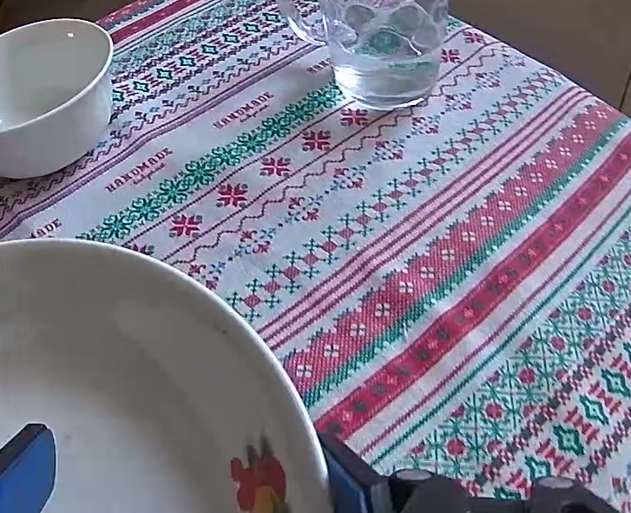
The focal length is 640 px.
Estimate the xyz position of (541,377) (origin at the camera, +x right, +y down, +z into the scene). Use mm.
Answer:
(94, 47, 252)

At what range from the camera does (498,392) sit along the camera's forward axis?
25.0cm

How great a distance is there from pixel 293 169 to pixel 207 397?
203 mm

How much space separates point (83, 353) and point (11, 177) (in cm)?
21.1

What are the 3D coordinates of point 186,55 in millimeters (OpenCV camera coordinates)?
(-81, -132, 405)

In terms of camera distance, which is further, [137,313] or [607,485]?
[607,485]

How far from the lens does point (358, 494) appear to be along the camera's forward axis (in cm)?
10.2

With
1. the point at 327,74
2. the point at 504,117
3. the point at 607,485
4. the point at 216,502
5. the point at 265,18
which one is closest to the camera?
the point at 216,502

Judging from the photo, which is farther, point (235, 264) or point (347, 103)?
point (347, 103)

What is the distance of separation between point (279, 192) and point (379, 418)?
129 mm

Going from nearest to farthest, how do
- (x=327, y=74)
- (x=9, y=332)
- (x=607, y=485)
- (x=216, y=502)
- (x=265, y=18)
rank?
(x=216, y=502)
(x=9, y=332)
(x=607, y=485)
(x=327, y=74)
(x=265, y=18)

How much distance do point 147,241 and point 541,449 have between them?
0.202 metres

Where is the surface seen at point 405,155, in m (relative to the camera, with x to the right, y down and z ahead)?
(0.048, -0.052, 0.334)

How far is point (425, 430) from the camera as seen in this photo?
0.241m

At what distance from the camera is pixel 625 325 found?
26.6 cm

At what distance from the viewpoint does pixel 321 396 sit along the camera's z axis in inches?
9.89

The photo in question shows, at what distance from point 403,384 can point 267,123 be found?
0.564 ft

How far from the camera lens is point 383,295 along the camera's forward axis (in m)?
0.280

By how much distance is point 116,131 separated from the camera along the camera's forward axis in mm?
360

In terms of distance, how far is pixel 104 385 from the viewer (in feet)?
0.505

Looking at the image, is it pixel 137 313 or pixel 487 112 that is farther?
pixel 487 112

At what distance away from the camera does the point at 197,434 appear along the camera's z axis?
0.472 feet

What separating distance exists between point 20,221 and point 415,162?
0.689 feet
